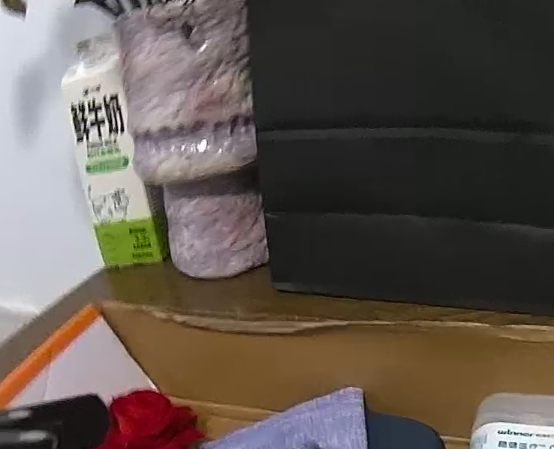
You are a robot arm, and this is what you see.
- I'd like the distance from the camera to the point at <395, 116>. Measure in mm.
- 364 millimeters
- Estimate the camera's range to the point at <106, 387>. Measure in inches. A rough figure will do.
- 12 inches
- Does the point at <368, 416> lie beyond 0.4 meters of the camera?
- No
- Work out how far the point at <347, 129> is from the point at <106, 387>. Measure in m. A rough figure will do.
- 0.23 meters
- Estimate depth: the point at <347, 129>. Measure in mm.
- 383 millimeters
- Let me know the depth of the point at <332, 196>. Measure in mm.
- 403 millimeters
